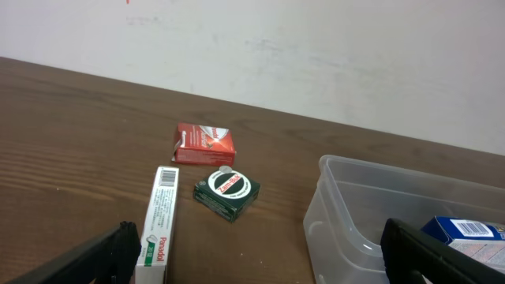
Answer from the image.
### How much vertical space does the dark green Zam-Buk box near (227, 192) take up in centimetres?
2.7 centimetres

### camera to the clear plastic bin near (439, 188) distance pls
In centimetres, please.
32.2 centimetres

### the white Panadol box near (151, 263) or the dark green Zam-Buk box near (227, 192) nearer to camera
the white Panadol box

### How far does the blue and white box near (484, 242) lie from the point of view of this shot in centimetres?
24.2 centimetres

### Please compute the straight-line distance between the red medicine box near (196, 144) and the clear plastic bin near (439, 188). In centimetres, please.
32.9 centimetres

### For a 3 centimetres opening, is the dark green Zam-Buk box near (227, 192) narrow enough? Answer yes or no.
no

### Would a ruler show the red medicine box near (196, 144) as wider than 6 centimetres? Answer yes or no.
yes

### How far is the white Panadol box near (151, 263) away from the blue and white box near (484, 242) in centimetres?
30.1 centimetres

